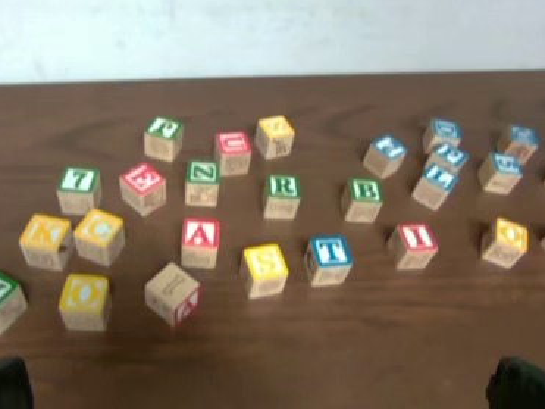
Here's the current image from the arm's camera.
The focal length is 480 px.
Which side of the yellow-faced cube near (84, 297), left or right in the camera view, faces away from the green-faced cube near (284, 186)? left
Which is horizontally closer to the image's right edge, the yellow-faced cube near (84, 297) or the green-faced cube near (284, 186)? the green-faced cube
